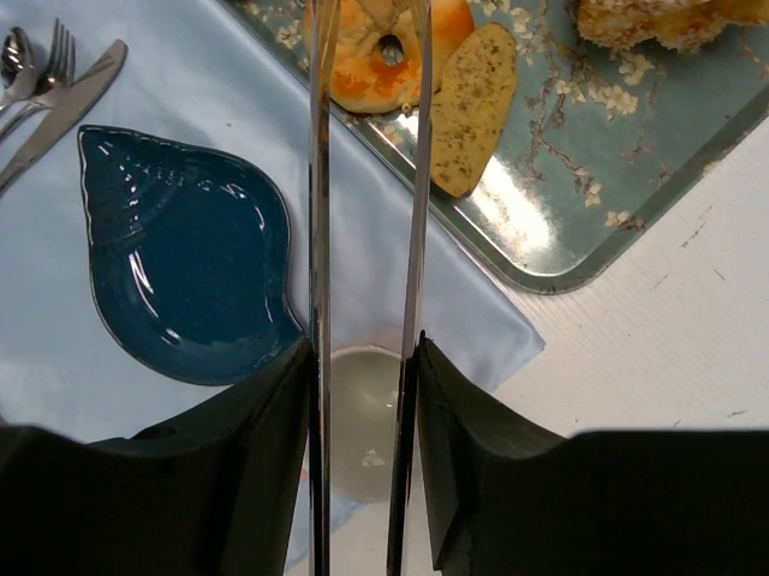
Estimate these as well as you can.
Operator: Which is the smaller physical object here, the dark blue leaf-shaped plate @ (188, 221) or the toasted slice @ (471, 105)?
A) the toasted slice
B) the dark blue leaf-shaped plate
Robot: A
Operator: Against the toasted slice, is the dark blue leaf-shaped plate @ (188, 221) down or up in the picture?
A) up
B) down
Robot: B
Operator: Is the toasted slice sitting left or right of the floral tray @ (613, 132) in the photo?
A) right
B) left
Robot: B
Operator: I need the image direction: is the dark blue leaf-shaped plate @ (188, 221) up or down from the pale blue cloth @ (198, 83) in this shot?
A) down
B) up
Robot: A
Operator: which way does the floral tray @ (613, 132) move in the image to get to the dark blue leaf-shaped plate @ (188, 221), up or down?
A) down
B) up
Robot: A
